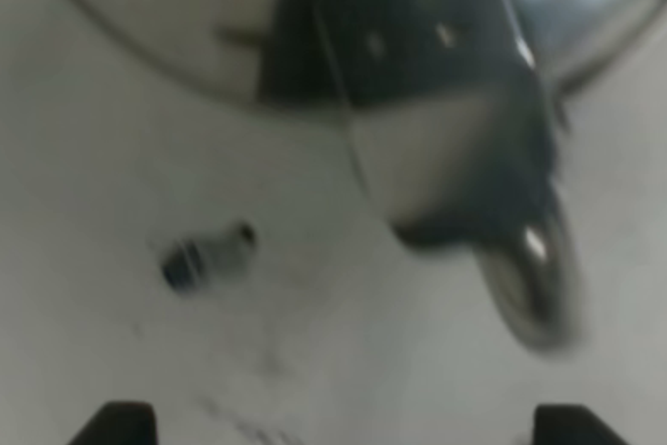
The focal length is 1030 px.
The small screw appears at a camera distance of 0.20 metres.
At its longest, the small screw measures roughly 0.02 metres.
